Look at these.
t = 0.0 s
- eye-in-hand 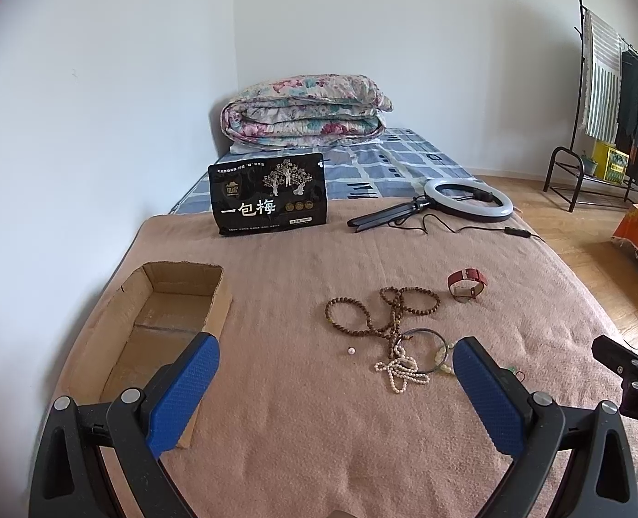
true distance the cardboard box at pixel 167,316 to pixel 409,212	523 millimetres
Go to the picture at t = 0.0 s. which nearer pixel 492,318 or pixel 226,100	pixel 492,318
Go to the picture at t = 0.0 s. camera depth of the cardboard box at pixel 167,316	390 millimetres
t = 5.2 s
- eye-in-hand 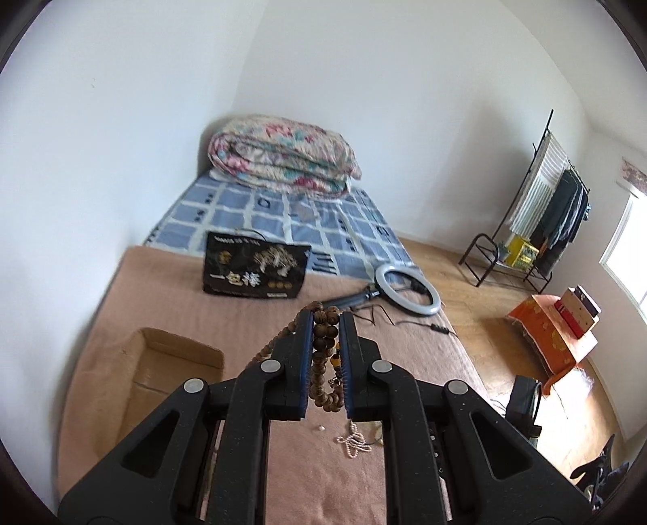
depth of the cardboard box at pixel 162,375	326 millimetres
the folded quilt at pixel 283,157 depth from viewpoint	1081 millimetres
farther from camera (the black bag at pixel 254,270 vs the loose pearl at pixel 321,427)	the black bag
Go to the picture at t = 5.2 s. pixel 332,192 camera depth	1232 millimetres
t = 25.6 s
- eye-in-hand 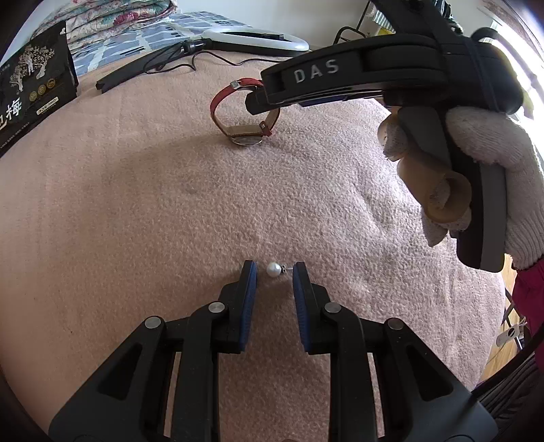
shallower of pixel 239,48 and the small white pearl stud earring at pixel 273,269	the small white pearl stud earring at pixel 273,269
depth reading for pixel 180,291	107 millimetres
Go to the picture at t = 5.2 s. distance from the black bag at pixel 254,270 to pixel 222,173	735 millimetres
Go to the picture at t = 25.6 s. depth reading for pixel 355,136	223 millimetres
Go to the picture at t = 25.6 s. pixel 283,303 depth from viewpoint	117 millimetres
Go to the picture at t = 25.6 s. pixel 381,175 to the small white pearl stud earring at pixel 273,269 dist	154 millimetres
